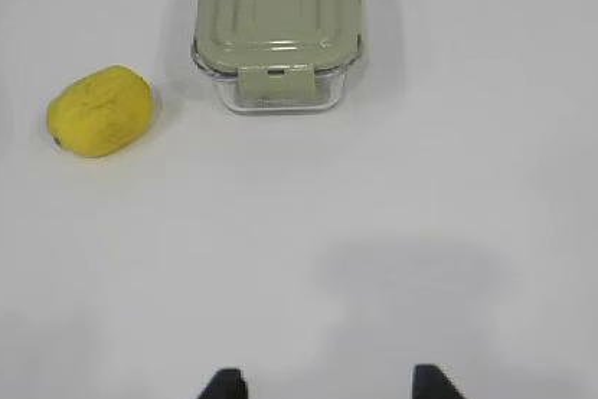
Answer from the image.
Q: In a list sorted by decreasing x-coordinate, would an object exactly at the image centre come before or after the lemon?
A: before
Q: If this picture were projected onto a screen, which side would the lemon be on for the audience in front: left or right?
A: left
